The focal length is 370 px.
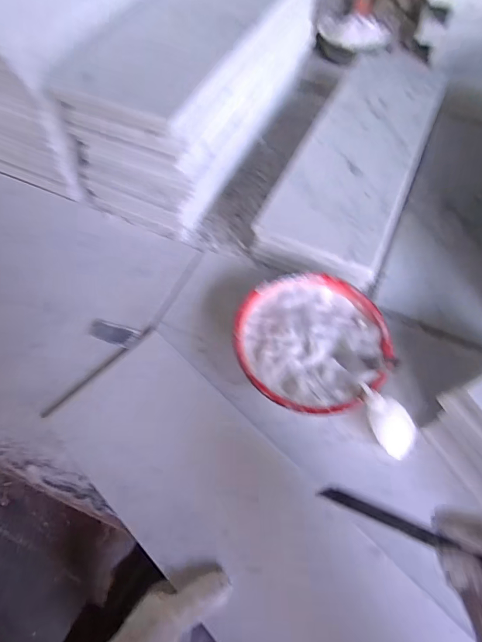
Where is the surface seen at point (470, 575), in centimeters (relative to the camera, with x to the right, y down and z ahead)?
(12.0, 13.4, 19.5)

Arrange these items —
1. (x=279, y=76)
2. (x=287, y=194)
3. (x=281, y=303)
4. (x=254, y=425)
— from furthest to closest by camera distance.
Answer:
(x=279, y=76)
(x=287, y=194)
(x=281, y=303)
(x=254, y=425)

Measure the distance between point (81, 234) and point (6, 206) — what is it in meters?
0.147

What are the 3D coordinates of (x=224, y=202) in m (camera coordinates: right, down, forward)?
(-0.026, -0.189, 0.592)

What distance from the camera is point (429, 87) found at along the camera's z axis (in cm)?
63.7

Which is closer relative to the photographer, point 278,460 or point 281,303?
point 278,460

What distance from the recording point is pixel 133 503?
35.8 centimetres

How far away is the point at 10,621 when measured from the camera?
97.0 cm

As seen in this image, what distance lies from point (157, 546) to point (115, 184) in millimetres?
436

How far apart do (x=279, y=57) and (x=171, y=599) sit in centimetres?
71.2

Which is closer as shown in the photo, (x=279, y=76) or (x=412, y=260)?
(x=412, y=260)

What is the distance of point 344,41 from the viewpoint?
0.727 m

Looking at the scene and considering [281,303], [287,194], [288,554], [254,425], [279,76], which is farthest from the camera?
[279,76]

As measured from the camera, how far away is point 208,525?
0.354 m

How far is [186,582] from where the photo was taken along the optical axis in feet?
1.076

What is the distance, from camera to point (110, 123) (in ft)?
1.362

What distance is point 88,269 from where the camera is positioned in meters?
0.493

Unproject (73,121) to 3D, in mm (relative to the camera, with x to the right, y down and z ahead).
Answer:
(-201, -239, 447)

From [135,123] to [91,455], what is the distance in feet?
1.143

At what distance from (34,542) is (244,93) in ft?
4.027

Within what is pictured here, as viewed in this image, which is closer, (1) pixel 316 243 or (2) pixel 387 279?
(1) pixel 316 243

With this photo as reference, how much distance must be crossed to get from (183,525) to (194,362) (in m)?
0.165

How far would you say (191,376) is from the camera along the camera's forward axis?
42.2cm
